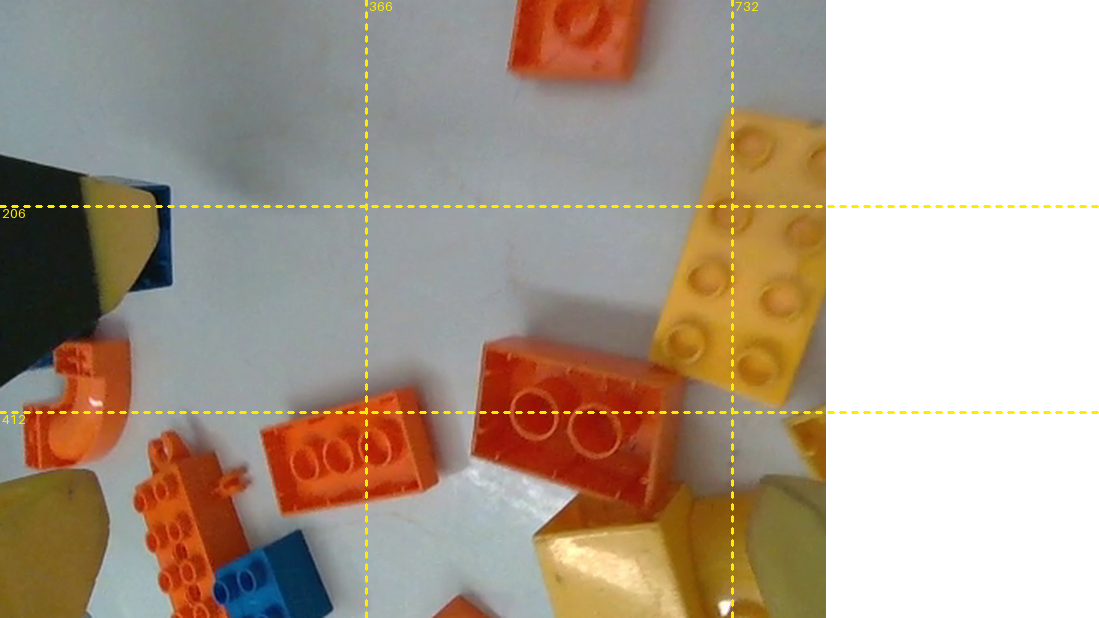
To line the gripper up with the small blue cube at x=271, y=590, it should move 5 cm to the left and 13 cm down.
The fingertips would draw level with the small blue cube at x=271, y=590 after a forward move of 8 cm.
